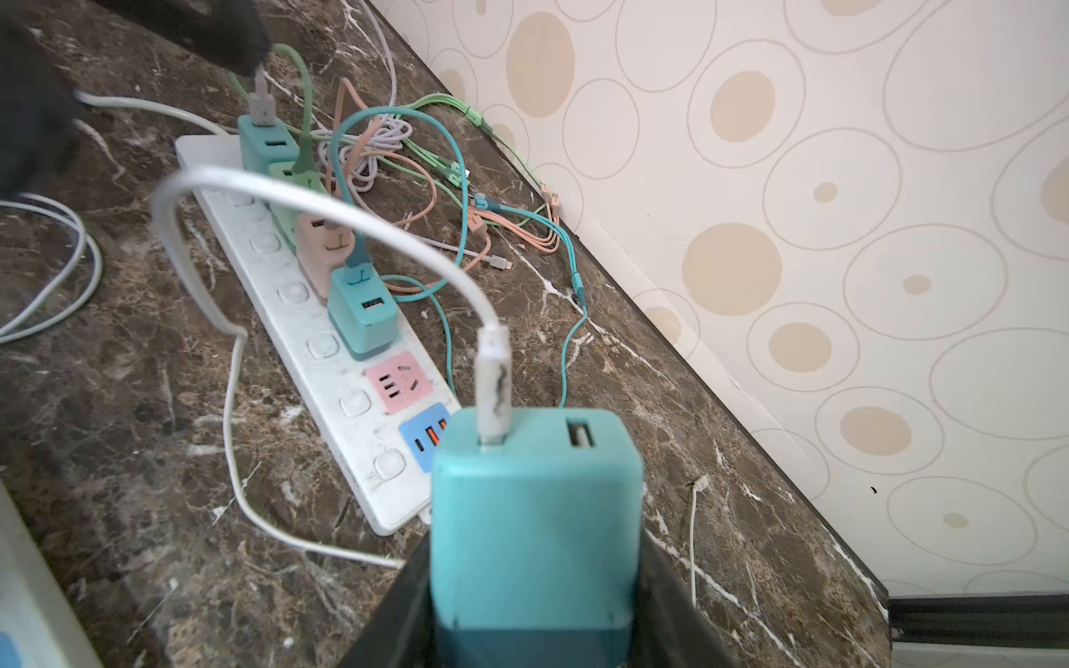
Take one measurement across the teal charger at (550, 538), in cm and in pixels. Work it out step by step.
Actual span ≈ 3.9 cm
Edges: (431, 538), (639, 538)
Span in pixels = 639 - 431 = 208 px
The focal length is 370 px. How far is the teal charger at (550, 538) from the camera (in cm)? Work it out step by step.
Depth = focal length * actual span / span in pixels = 370 * 3.9 / 208 = 6.9 cm
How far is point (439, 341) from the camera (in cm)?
31.8
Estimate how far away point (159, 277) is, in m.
0.24
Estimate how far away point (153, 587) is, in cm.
17.8
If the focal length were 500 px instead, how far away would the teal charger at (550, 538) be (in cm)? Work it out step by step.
Depth = focal length * actual span / span in pixels = 500 * 3.9 / 208 = 9.4 cm
